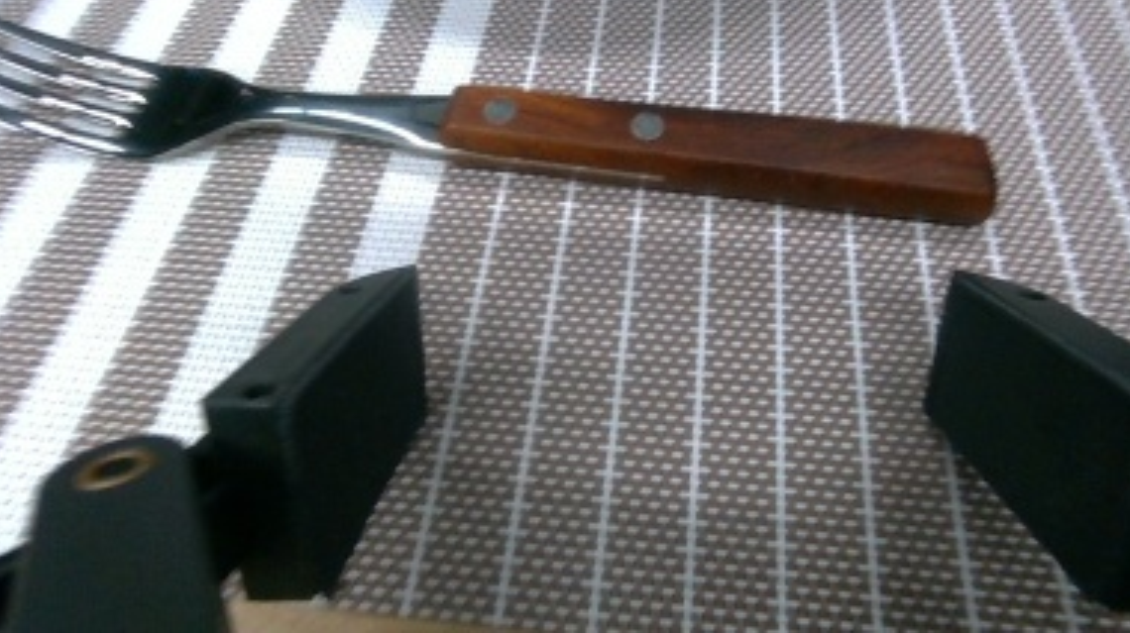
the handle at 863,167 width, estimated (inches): 0.6
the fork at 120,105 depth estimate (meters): 0.128
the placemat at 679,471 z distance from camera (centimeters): 9.7
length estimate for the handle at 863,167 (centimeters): 9.7
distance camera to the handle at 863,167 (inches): 4.4
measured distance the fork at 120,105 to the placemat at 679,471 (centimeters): 13.0
